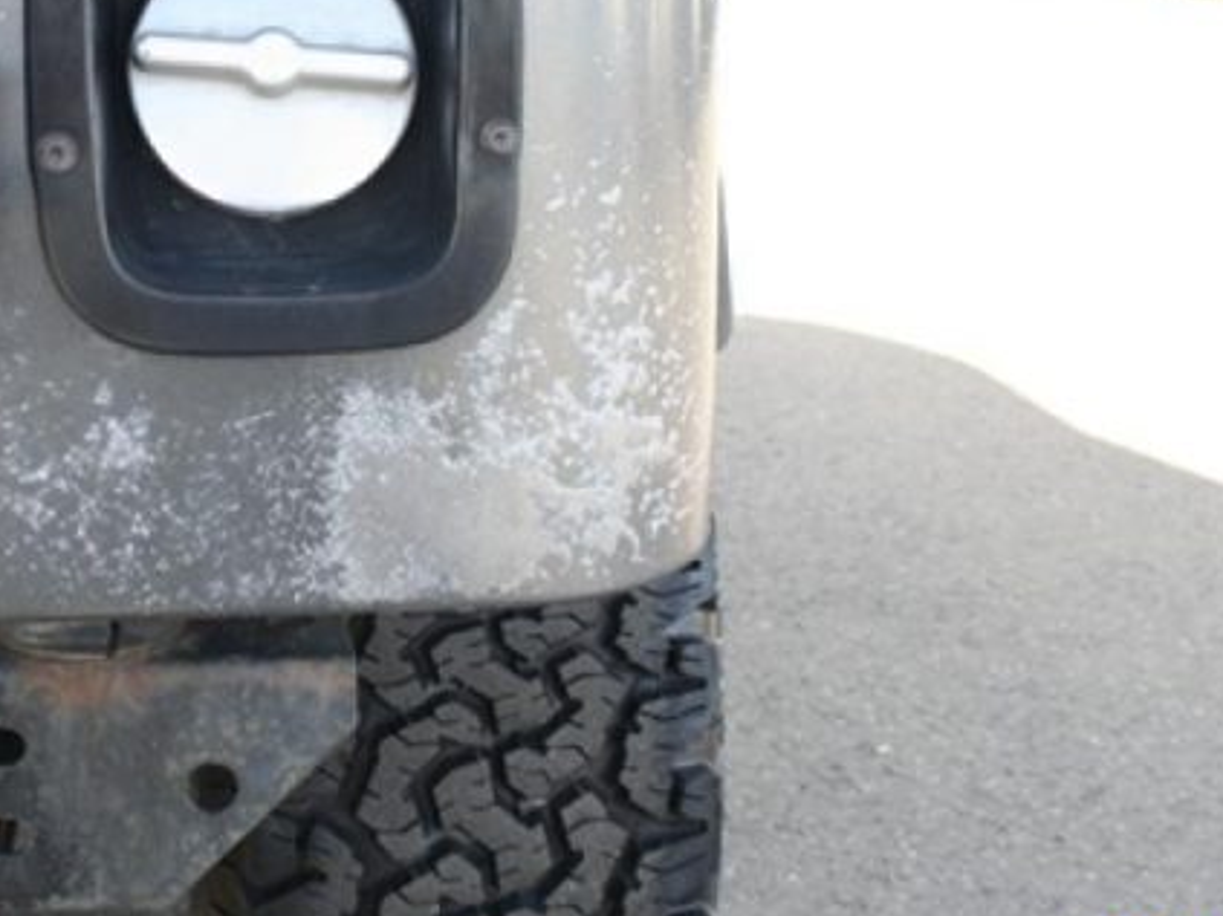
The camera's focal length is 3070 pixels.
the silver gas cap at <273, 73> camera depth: 79 centimetres.
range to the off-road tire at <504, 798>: 96 centimetres.
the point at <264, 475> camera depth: 82 centimetres.
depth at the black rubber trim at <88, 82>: 80 centimetres.
